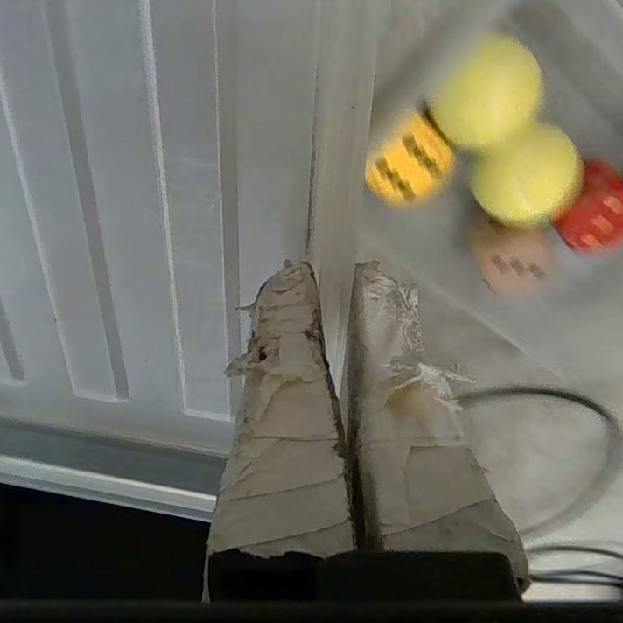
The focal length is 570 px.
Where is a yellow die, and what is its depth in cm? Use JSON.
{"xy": [410, 164], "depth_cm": 33.8}
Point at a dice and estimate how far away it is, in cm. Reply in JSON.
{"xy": [598, 224], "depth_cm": 36.4}
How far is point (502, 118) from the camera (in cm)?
30.8
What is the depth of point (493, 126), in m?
0.311
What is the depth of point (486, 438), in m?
0.586
